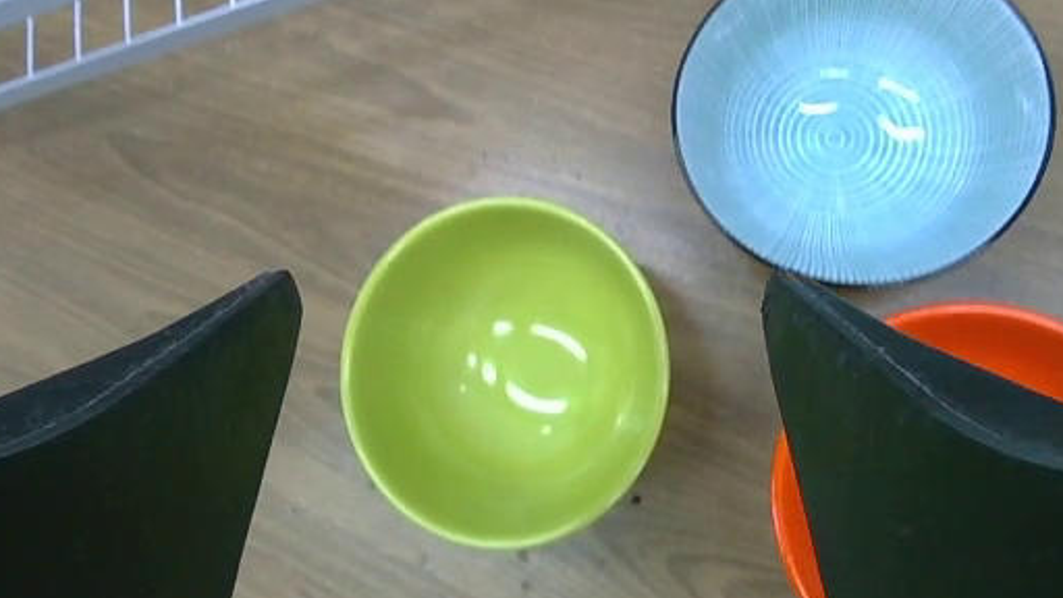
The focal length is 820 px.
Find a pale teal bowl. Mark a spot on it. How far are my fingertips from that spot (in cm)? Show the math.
Where the fingertips would meet: at (526, 293), depth: about 14.9 cm
Pale teal bowl: at (862, 109), depth: about 29.2 cm
Ahead = object depth - fingertip depth = 29.2 - 14.9 = 14.3 cm
Right of the fingertips: about 11.5 cm
Down from the fingertips: about -4.7 cm
Straight-line distance = sqrt(ahead^2 + right^2 + down^2) = sqrt(14.3^2 + 11.5^2 + (-4.7)^2) = 18.9 cm
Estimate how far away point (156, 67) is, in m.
0.40
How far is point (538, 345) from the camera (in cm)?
29.7
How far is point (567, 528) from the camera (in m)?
0.24
